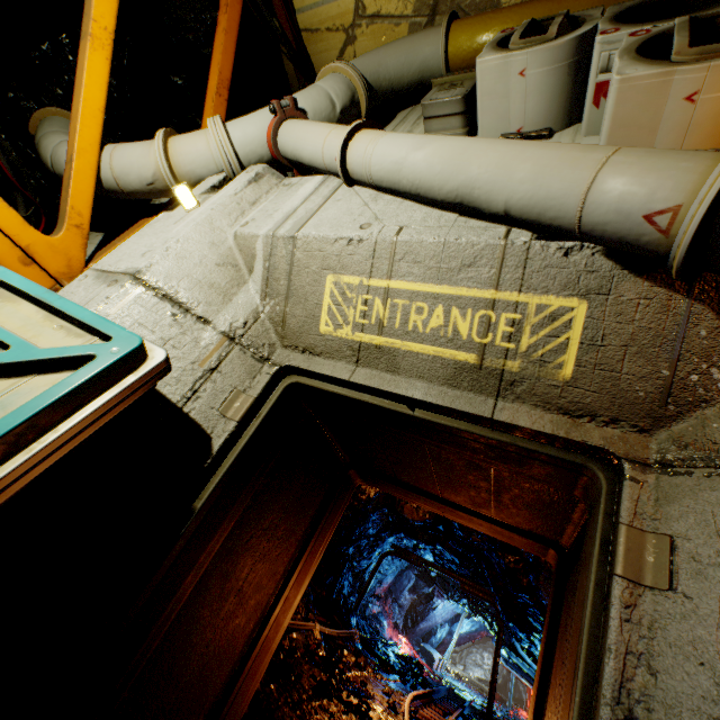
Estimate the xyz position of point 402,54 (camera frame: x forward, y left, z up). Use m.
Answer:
(3.92, -0.46, 3.32)

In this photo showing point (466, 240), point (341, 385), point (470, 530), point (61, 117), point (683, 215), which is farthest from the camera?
point (470, 530)

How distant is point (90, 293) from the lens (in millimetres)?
2447

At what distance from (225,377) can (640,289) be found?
2.29 meters

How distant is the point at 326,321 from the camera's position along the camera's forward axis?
7.78 feet

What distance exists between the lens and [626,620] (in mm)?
1205

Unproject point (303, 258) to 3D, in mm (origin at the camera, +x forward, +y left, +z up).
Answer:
(2457, 388, 695)

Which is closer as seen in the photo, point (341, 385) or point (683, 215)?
point (683, 215)

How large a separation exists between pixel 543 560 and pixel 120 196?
1022cm

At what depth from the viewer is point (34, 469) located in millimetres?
1467

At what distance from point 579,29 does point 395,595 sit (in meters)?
23.7

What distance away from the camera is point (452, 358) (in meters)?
1.96

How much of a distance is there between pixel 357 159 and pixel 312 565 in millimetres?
3398

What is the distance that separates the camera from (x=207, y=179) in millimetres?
3402

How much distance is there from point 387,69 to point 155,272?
341cm

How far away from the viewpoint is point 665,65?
1.86 metres

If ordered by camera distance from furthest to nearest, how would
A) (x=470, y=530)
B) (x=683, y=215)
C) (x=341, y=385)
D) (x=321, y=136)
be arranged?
1. (x=470, y=530)
2. (x=321, y=136)
3. (x=341, y=385)
4. (x=683, y=215)

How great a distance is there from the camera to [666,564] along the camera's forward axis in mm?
1236

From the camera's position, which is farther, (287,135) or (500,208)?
(287,135)

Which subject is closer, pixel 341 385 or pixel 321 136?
pixel 341 385

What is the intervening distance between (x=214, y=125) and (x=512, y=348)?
3.25 m

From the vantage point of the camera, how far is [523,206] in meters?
1.63

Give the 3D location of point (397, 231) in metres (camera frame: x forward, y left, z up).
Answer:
(2.14, -0.22, 0.77)
